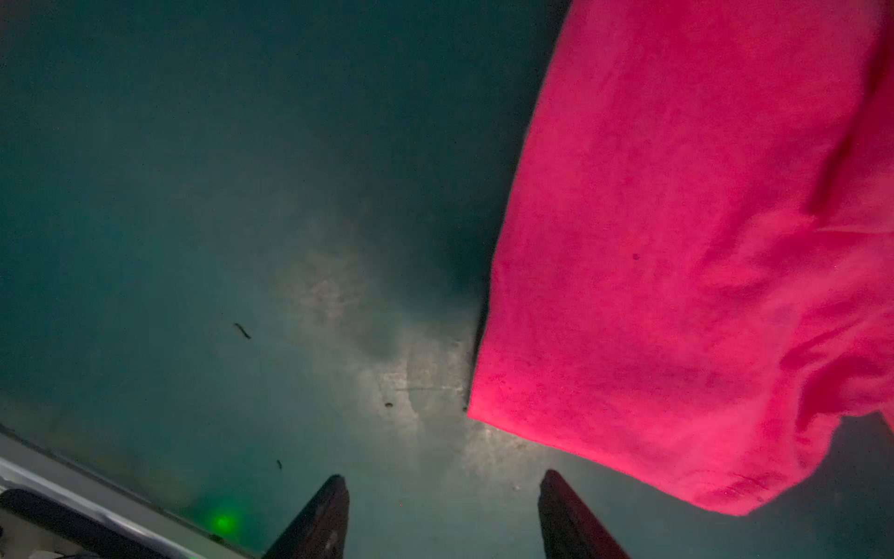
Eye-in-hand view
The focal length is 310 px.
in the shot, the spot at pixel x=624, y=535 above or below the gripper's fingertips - below
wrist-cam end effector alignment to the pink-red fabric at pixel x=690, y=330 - 9.6 cm to the right, then 2.3 cm up
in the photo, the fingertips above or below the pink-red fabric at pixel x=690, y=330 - below
